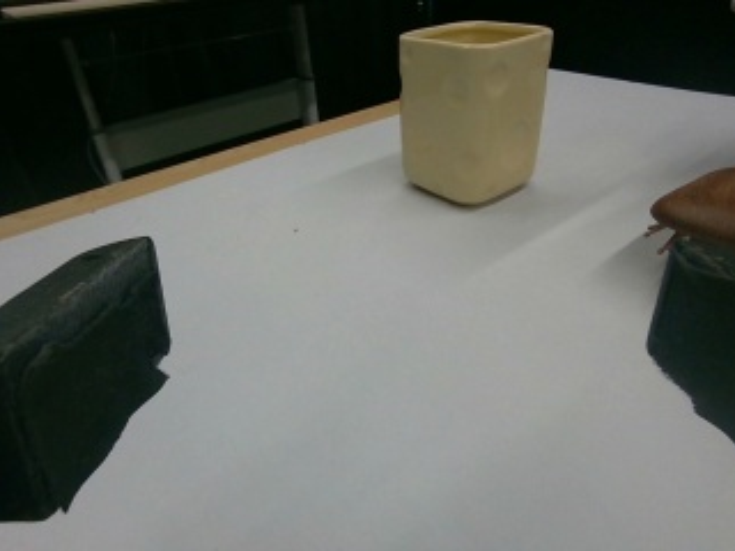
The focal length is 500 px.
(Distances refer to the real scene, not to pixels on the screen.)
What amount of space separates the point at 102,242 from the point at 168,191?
88 millimetres

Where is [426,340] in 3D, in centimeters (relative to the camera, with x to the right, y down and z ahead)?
(2.9, 3.3, 24.9)

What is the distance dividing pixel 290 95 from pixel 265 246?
1628mm

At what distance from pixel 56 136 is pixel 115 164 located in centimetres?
18.2

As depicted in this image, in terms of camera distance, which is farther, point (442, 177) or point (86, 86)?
point (86, 86)

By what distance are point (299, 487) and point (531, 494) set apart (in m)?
0.085

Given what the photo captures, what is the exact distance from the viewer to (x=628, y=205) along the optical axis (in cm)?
35.3

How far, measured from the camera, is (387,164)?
1.451 feet

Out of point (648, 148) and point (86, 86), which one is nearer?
point (648, 148)

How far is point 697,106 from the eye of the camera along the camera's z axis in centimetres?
51.6

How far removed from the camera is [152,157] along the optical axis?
5.399 feet

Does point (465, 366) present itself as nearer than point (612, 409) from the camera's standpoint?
No

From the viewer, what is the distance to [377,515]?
0.573 feet

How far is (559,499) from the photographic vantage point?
176 mm

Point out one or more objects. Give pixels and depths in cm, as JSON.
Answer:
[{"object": "cup", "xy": [476, 109], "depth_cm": 31.2}]

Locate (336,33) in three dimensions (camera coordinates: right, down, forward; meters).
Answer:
(-0.118, -0.926, 1.901)

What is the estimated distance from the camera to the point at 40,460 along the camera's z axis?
0.062 metres

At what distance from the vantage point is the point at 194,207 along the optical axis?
1.295 ft
